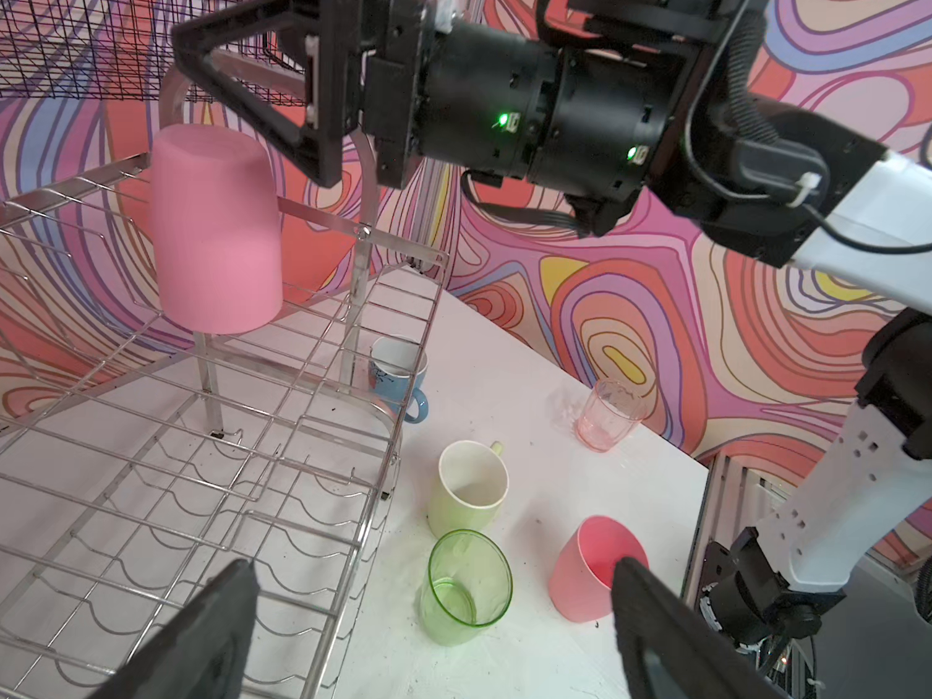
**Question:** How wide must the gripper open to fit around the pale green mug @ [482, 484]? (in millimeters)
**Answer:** Around 89 mm, I'd say.

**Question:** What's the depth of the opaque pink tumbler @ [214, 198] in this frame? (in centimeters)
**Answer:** It's about 23.0 cm away.

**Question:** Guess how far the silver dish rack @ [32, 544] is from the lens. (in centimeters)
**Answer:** It's 40.8 cm away.

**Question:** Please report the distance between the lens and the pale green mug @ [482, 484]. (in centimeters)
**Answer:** The camera is 51.0 cm from the pale green mug @ [482, 484].

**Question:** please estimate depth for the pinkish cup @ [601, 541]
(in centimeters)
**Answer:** Roughly 47.8 cm from the viewpoint.

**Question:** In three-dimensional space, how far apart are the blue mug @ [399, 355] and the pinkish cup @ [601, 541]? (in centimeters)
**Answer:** approx 34.2 cm

